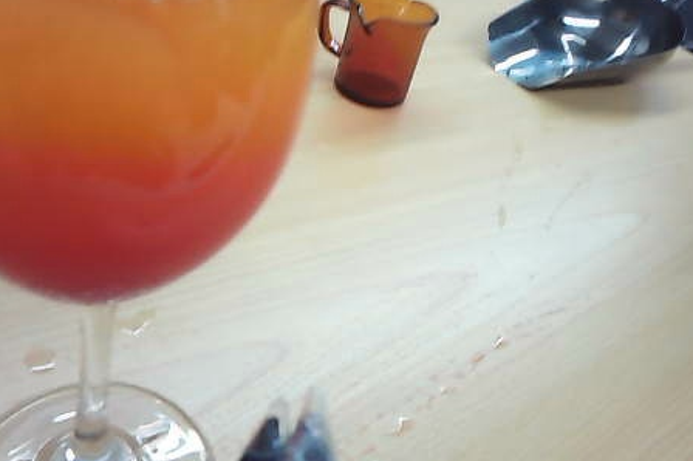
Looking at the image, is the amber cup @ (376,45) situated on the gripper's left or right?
Right.
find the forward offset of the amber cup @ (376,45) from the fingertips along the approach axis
Approx. 34 cm.
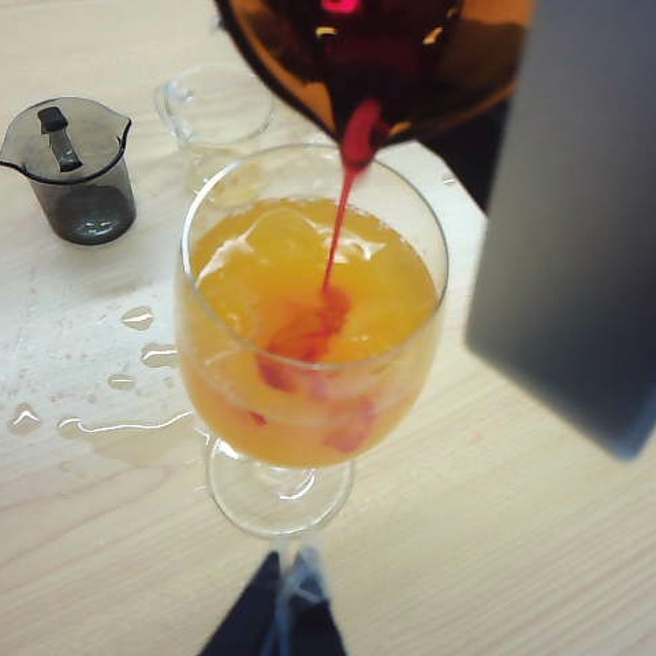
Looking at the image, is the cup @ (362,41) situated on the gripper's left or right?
Right.
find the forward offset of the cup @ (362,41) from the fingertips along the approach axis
Approx. 6 cm.
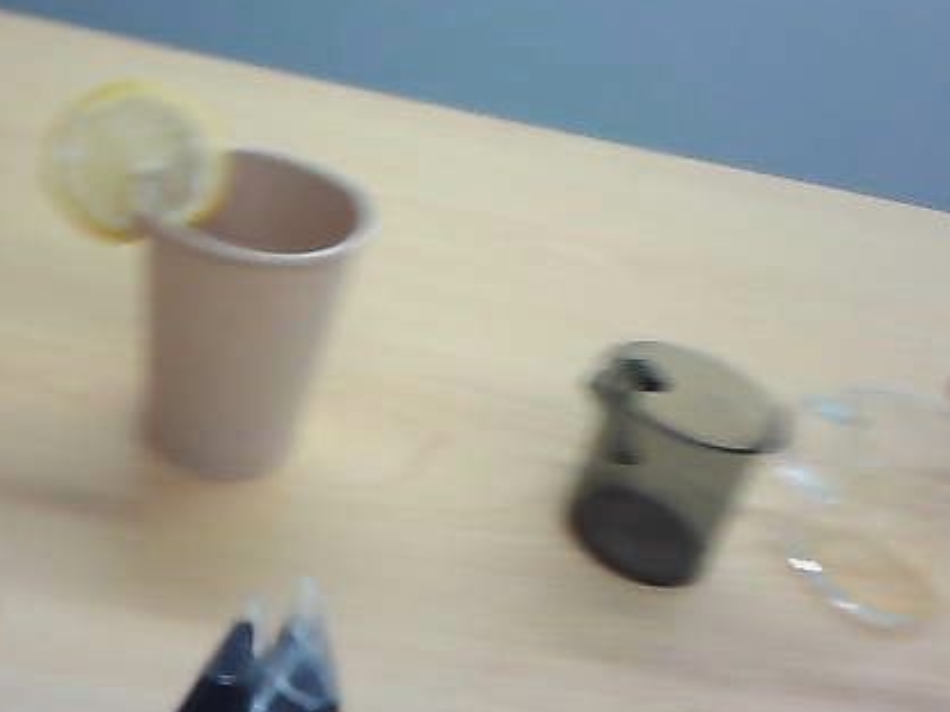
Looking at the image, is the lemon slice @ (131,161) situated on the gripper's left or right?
Left.
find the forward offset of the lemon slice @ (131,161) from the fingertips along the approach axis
Approx. 22 cm.
